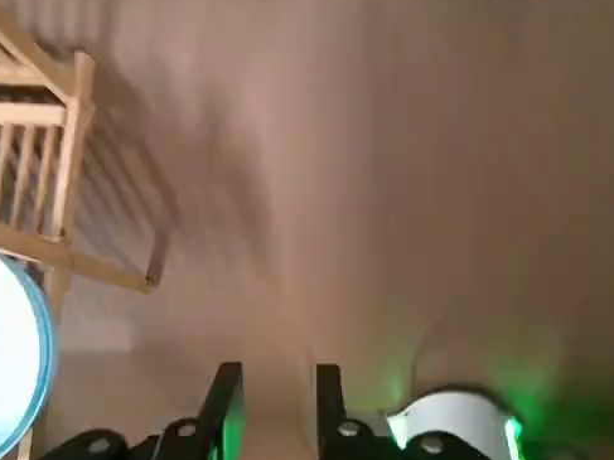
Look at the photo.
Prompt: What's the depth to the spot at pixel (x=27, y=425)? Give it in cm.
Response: ~39.4 cm

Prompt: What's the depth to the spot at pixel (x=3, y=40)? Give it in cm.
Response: ~35.5 cm

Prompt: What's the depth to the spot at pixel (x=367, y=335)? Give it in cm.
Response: ~63.6 cm

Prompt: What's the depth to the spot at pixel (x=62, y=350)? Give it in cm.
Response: ~71.9 cm

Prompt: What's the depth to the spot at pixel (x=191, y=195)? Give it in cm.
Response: ~55.1 cm

